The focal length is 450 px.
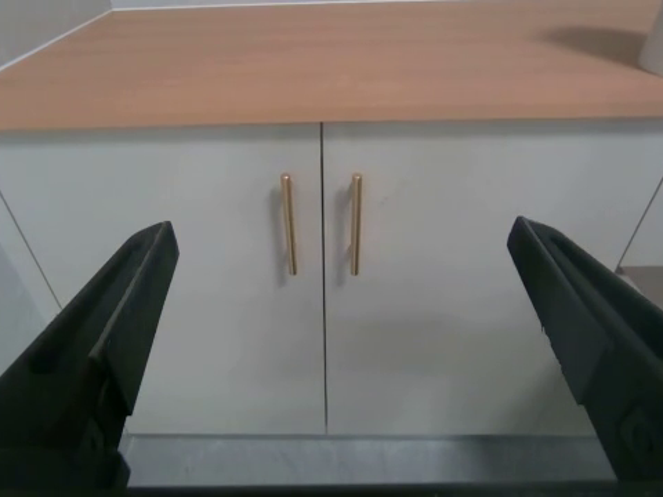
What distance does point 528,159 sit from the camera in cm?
51.1

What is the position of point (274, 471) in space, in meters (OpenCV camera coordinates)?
(-0.118, 0.458, 0.913)

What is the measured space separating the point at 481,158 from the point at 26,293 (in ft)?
2.08

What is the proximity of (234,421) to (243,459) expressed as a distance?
5.63 inches

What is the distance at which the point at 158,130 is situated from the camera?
479 millimetres

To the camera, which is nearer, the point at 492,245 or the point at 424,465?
the point at 492,245

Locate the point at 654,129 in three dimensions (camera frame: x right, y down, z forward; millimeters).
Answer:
(341, -127, 491)

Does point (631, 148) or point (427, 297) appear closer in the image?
point (631, 148)

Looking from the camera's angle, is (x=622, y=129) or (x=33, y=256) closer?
(x=622, y=129)

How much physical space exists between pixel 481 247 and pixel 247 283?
1.029 feet

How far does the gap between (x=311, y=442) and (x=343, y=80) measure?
0.75 meters

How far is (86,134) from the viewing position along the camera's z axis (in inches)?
18.88

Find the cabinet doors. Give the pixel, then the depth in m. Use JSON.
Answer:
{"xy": [314, 262], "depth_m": 0.601}

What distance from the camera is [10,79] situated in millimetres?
553

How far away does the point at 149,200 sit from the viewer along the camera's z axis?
53.3cm

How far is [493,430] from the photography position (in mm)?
876

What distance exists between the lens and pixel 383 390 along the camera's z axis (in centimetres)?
79.1

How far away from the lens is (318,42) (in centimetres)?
69.1
